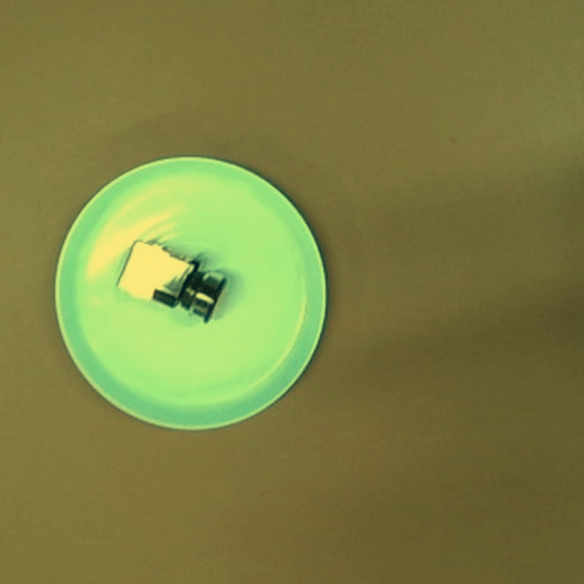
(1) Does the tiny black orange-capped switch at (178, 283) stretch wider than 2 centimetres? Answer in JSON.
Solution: {"estimate": true}
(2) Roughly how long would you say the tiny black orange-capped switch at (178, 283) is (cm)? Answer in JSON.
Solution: {"estimate_cm": 7.2}
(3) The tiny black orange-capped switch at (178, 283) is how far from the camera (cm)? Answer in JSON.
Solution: {"estimate_cm": 49.0}
